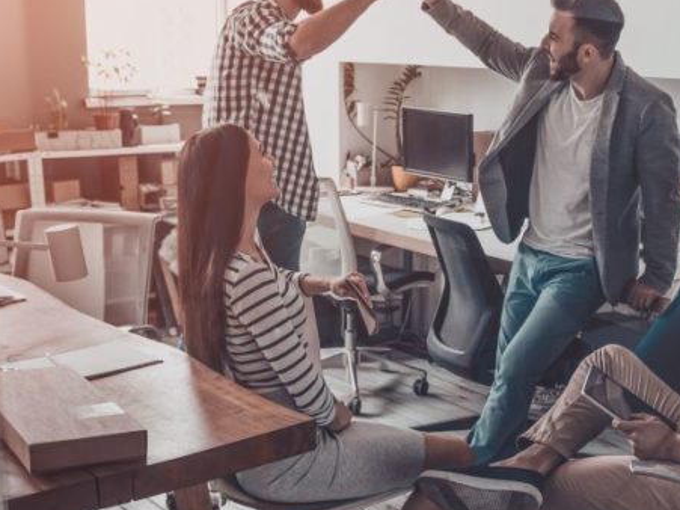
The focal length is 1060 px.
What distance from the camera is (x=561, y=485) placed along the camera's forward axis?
80.9 inches

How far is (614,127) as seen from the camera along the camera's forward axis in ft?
6.76

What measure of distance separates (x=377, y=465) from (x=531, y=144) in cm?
75

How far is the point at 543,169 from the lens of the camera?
86.2 inches

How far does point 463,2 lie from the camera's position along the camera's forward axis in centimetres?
239

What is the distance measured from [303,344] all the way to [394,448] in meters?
0.28

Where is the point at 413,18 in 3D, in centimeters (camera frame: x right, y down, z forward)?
(18, -56, 253)

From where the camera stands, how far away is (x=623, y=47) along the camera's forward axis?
208 cm

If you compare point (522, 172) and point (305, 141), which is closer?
point (522, 172)

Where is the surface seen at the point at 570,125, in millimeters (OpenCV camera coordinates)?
(471, -263, 2123)

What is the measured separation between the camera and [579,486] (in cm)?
202

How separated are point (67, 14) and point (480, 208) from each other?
98 centimetres

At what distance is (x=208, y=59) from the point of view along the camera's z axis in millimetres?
2659

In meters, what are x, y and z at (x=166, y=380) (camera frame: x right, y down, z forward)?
(-0.32, 0.23, 1.98)

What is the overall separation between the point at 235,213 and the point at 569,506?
855mm

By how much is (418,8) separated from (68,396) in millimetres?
1253

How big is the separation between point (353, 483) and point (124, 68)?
1.09 m

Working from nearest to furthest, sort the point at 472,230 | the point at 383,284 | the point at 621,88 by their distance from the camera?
the point at 621,88 < the point at 472,230 < the point at 383,284

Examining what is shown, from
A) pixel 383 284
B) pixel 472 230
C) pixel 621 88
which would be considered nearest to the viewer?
pixel 621 88

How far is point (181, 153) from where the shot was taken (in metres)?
1.98

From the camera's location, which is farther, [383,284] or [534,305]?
[383,284]

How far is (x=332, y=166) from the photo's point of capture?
301 cm

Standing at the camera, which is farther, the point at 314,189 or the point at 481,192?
the point at 314,189
